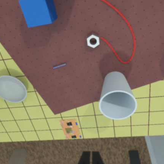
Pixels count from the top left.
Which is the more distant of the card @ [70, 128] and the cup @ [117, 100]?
the card
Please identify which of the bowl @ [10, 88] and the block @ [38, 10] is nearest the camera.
the block
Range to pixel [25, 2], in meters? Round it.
0.30 m
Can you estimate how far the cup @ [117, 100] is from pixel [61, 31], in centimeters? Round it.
21 cm
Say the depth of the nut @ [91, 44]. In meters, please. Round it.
0.37 m
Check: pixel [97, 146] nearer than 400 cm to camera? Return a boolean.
true
